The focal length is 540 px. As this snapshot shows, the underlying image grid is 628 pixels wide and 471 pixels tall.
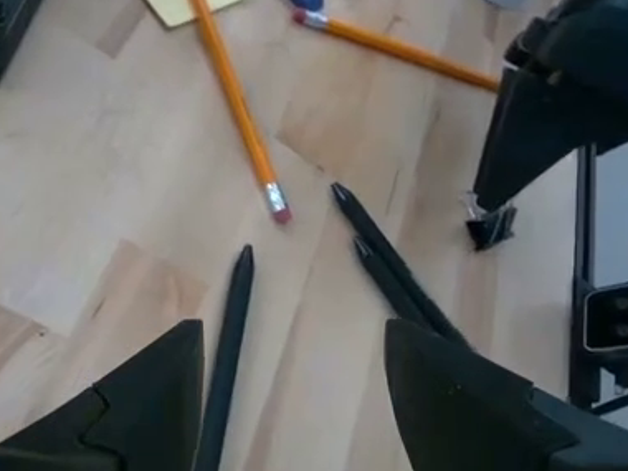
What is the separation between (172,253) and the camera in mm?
230

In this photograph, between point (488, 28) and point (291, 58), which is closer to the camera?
point (291, 58)

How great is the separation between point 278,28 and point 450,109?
0.133 meters

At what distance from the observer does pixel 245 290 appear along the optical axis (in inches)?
9.40

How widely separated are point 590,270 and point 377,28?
0.728 ft

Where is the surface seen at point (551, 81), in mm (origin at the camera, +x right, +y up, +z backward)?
(108, 71, -262)

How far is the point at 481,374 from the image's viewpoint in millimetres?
82

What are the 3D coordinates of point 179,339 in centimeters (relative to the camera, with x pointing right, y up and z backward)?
(-2.4, -1.8, -9.2)

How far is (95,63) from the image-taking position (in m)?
0.242

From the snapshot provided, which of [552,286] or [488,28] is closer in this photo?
[552,286]

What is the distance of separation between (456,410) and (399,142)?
0.272 meters

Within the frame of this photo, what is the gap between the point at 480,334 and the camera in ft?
1.040

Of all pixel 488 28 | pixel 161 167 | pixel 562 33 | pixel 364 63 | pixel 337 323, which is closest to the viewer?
pixel 562 33

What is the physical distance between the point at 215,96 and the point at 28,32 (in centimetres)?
9.2

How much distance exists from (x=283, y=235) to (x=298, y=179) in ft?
0.116

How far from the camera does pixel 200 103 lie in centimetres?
26.7

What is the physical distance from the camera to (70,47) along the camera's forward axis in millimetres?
238

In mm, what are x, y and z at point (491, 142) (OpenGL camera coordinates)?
(91, 48, -293)

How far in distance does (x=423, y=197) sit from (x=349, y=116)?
0.066 metres

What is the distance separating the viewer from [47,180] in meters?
0.211

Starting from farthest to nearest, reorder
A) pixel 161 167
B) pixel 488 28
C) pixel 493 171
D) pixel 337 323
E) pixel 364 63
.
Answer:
pixel 488 28, pixel 364 63, pixel 493 171, pixel 337 323, pixel 161 167

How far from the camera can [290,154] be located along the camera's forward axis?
28.7cm

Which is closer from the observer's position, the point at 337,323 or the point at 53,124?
the point at 53,124
